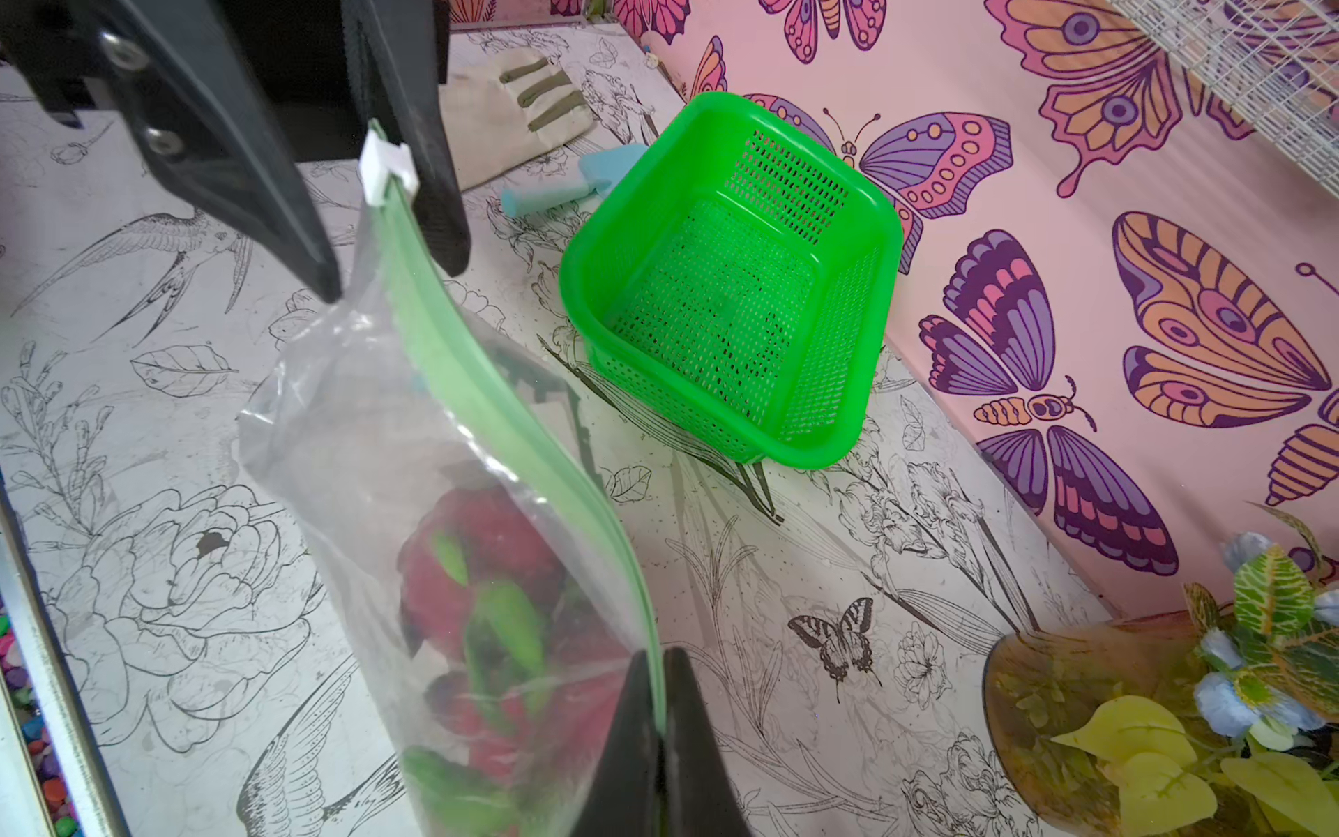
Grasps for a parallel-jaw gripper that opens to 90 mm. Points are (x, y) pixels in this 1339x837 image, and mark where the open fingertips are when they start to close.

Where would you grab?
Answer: [[538, 179], [573, 220]]

